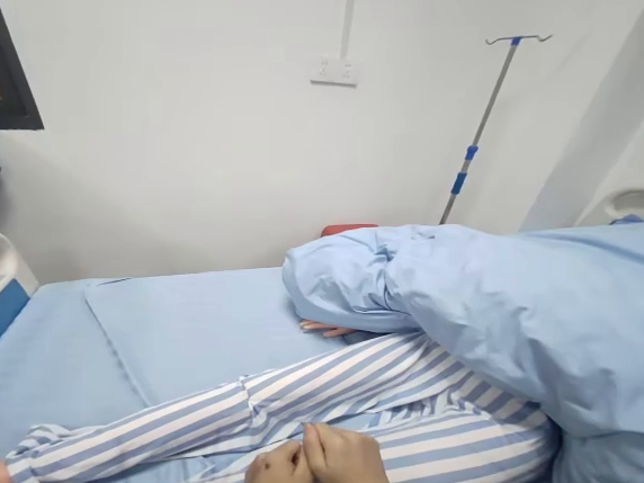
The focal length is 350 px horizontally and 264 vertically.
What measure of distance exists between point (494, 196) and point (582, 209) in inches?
14.32

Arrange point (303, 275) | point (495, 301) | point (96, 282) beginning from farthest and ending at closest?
point (96, 282)
point (303, 275)
point (495, 301)

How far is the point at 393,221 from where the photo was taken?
1.667 m

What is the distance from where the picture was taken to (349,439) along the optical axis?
0.345m

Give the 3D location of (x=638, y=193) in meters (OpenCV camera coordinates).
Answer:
(1.201, -0.216, 1.509)

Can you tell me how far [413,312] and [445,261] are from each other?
4.98 inches

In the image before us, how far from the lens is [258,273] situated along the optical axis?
3.511 ft

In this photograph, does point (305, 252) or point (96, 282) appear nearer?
point (305, 252)

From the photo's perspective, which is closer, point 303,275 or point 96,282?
point 303,275

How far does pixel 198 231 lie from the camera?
1391mm

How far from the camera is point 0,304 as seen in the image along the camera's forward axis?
2.370 feet

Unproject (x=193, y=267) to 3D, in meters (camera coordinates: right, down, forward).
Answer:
(-0.536, 0.150, 1.404)

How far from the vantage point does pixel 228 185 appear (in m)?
1.374

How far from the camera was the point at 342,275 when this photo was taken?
709 millimetres

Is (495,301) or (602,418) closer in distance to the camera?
(602,418)

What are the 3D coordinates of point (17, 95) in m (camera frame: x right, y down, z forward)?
(-0.945, -0.580, 1.129)

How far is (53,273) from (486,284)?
153.9 centimetres

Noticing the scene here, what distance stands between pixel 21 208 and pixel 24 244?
0.184 meters

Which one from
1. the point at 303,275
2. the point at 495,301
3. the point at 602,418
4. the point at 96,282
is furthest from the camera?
the point at 96,282

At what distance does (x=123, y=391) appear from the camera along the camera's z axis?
0.561 metres

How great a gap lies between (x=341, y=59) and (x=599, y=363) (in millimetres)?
1384

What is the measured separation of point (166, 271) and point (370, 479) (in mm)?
1282

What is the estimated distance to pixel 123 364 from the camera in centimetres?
62.7
